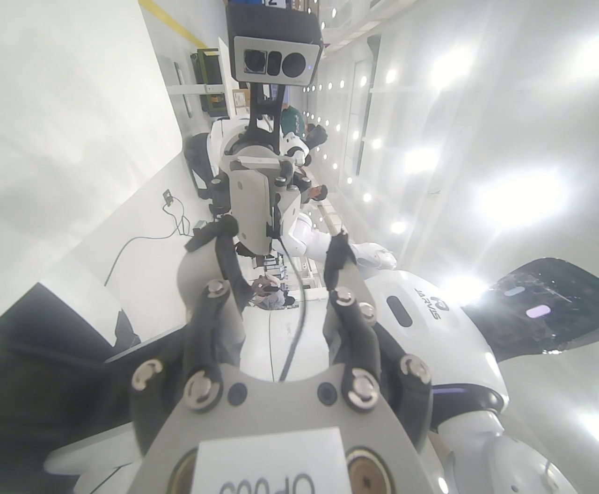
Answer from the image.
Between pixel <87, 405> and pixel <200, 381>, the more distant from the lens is pixel <87, 405>.
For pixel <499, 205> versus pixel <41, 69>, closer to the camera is pixel <41, 69>.
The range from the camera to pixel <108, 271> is 115cm.
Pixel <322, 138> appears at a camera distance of 244cm.
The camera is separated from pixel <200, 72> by 260cm.
